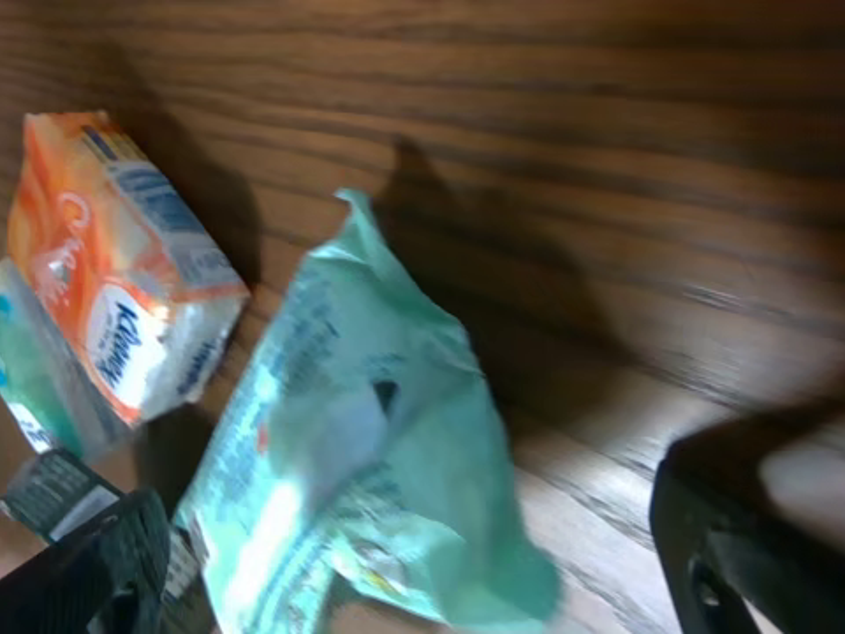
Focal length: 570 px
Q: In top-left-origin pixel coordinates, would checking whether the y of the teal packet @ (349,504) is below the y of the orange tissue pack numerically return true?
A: no
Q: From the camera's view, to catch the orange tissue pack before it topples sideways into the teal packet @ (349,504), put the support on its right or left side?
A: right
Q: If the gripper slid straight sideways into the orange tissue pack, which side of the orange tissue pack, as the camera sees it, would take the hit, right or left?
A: right
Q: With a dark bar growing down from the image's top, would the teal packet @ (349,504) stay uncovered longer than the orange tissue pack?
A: yes
